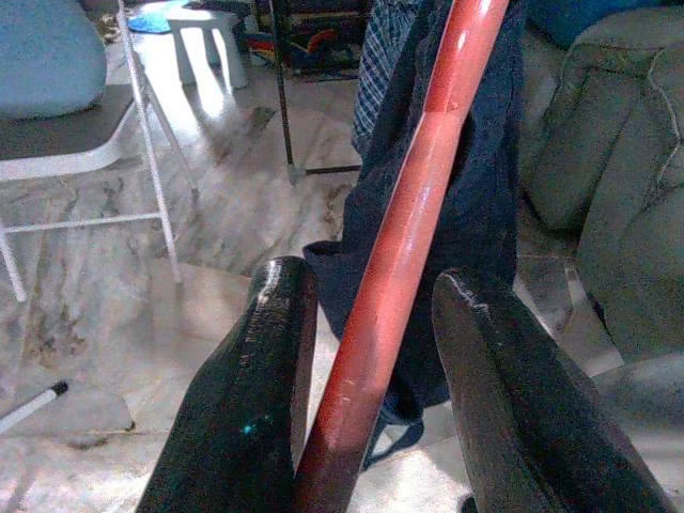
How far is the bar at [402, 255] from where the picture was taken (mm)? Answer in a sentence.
The bar at [402, 255] lies at roughly 88 mm from the camera.
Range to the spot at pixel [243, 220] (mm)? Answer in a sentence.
The z-distance from the camera to the spot at pixel [243, 220] is 1313 mm.
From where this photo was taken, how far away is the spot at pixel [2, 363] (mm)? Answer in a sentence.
From the viewpoint of this photo, the spot at pixel [2, 363] is 1002 mm away.
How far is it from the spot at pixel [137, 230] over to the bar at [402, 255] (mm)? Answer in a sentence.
Measured point to point, the spot at pixel [137, 230] and the bar at [402, 255] are 1359 mm apart.
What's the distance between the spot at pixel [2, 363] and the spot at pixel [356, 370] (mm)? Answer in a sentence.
In the real scene, the spot at pixel [2, 363] and the spot at pixel [356, 370] are separated by 1238 mm, point to point.
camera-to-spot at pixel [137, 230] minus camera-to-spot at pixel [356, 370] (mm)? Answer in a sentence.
The distance from the camera to the spot at pixel [137, 230] exceeds that to the spot at pixel [356, 370] by 1208 mm.
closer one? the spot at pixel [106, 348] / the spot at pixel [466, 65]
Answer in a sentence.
Comparing how far the spot at pixel [106, 348] and the spot at pixel [466, 65] are from the camera, the nearer is the spot at pixel [466, 65].
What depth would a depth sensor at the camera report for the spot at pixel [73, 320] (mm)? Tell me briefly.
The depth of the spot at pixel [73, 320] is 1075 mm.
